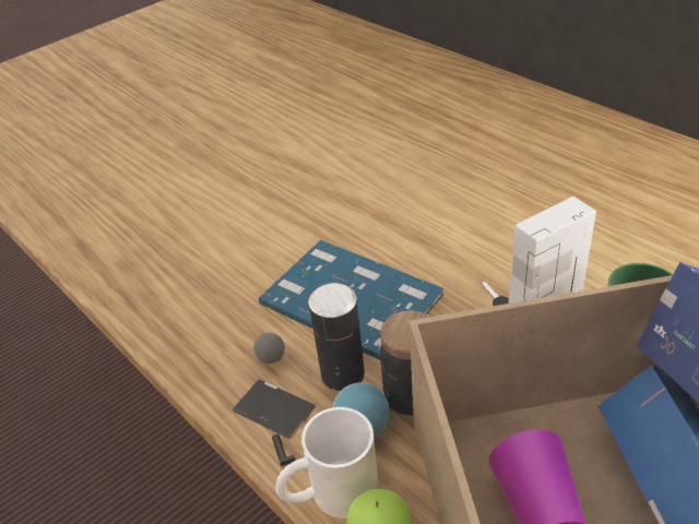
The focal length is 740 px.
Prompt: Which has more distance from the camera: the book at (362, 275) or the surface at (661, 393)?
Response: book at (362, 275)

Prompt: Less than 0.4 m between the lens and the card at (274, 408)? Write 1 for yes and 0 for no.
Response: 0

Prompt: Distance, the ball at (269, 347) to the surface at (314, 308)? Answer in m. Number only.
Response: 0.13

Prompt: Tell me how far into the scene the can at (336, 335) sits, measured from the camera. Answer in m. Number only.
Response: 0.82

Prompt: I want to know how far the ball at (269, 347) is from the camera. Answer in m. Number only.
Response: 0.90

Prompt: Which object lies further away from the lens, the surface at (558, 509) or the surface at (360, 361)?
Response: surface at (360, 361)

